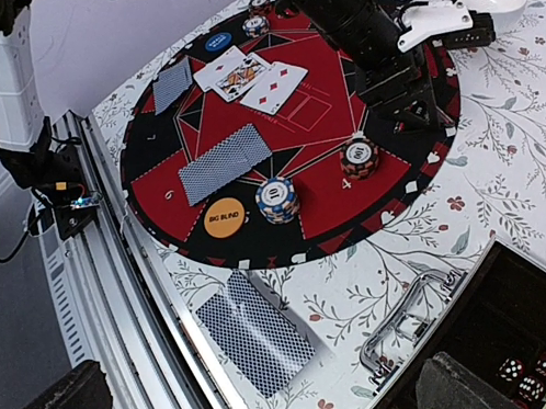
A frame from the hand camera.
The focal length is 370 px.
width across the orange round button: 5.0cm.
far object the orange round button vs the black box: The orange round button.
